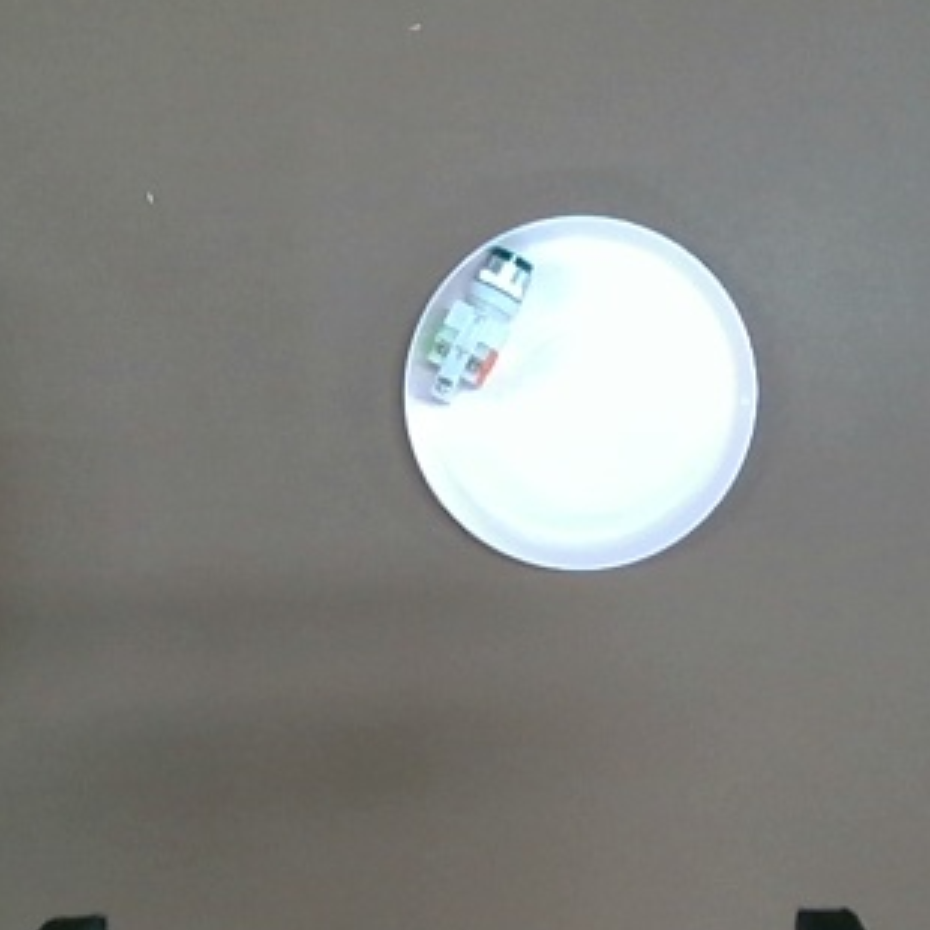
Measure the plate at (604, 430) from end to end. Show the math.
Actual size ~ 18.5 cm
Opposite edges: (582, 217), (582, 568)
Size in pixels = 568 - 217 = 351 px
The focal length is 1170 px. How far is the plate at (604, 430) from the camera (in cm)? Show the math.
Depth = focal length * actual size / size in pixels = 1170 * 18.5 / 351 = 61.7 cm
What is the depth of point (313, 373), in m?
0.63
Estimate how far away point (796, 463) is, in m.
0.62
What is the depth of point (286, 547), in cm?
63.4
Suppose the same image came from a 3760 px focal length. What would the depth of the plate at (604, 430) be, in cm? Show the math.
Depth = focal length * actual size / size in pixels = 3760 * 18.5 / 351 = 198.2 cm
